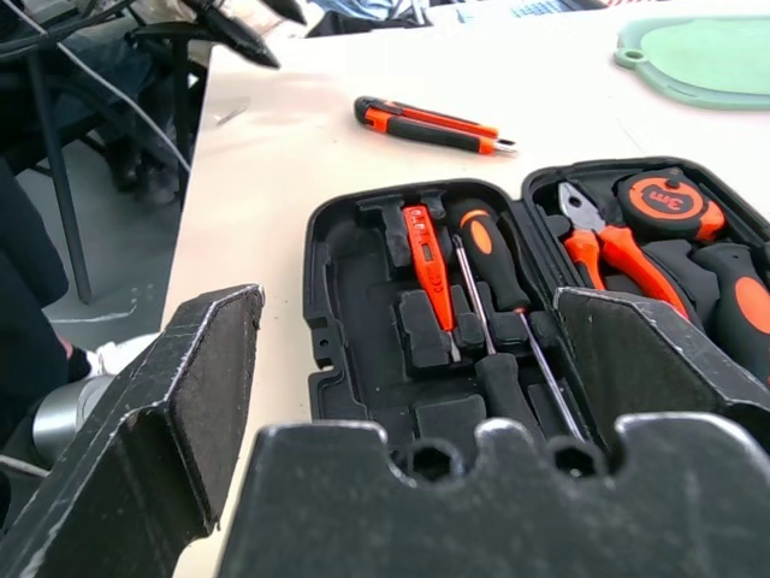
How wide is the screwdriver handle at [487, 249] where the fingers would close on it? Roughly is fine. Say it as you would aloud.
One inch.

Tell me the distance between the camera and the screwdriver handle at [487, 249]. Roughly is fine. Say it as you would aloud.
Twelve inches.

